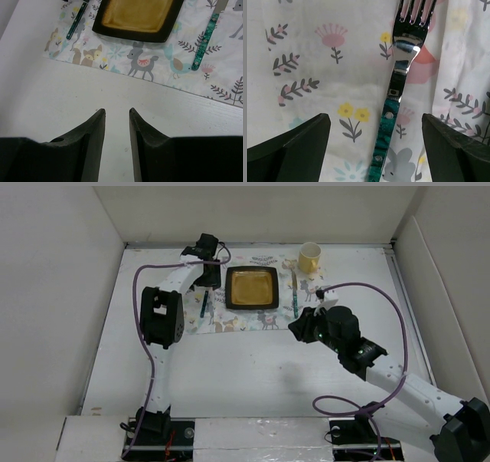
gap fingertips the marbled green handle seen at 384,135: 1.2in
